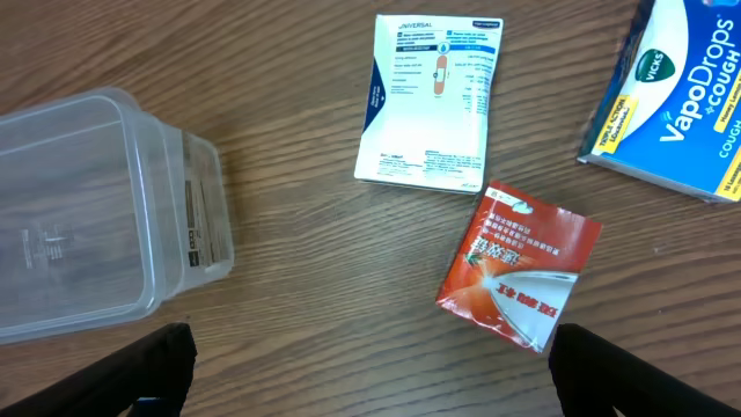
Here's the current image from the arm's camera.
Prompt: With the camera turning rightward, would whatever is at the centre of the current view leave the shot later or earlier than the red packet @ column 528, row 242?
Response: Earlier

Prompt: If you stood behind the camera looking the way it points, which hand would be on the side of the container @ column 117, row 235: left or right?
Response: Left

